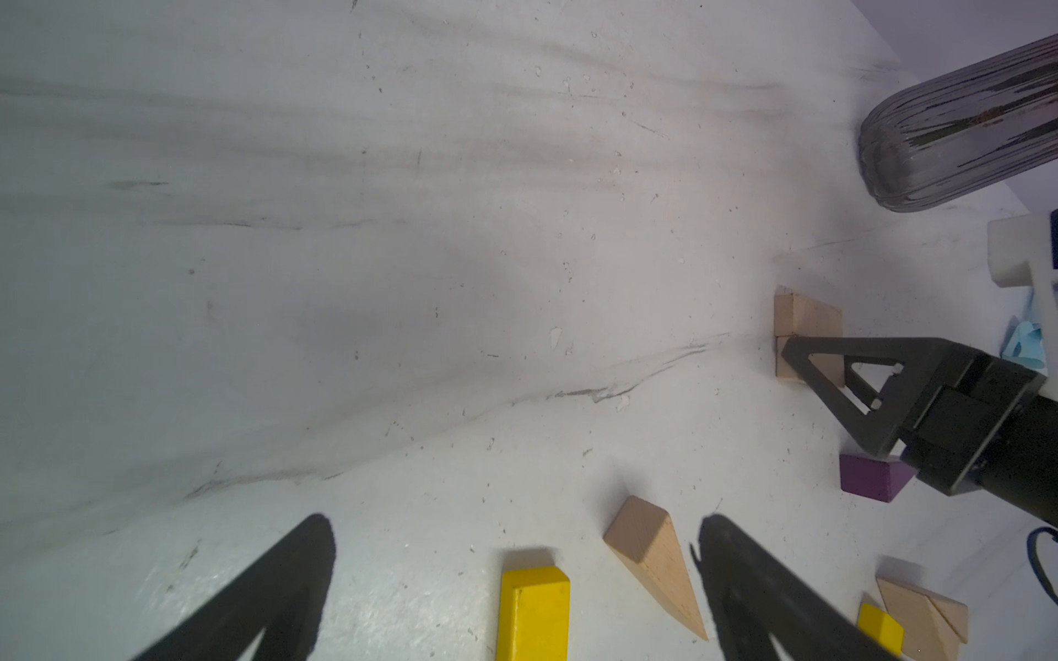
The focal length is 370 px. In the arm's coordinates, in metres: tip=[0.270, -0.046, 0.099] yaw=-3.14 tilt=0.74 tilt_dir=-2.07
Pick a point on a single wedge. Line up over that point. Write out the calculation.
Single wedge: at (652, 561)
Where the gripper would land: (449, 474)
Gap right in the image ~ 0.091 m
Gap up in the image ~ -0.038 m
Image right, in the arm's axes = (cos(yaw), sin(yaw)) = (cos(-3.14), sin(-3.14)) = (-1.000, -0.002)
Image up, in the arm's axes = (-sin(yaw), cos(yaw)) = (0.002, -1.000)
Move = gap right * image right + gap up * image up = 0.091 * (-1.000, -0.002) + (-0.038) * (0.002, -1.000) = (-0.091, 0.038) m
Goal = tip + move = (0.270, -0.046) + (-0.091, 0.038) = (0.179, -0.008) m
Distance to move = sqrt((-0.091)**2 + 0.038**2) = 0.099 m
Lined up already (within 0.02 m)? 0.099 >= 0.02, so no
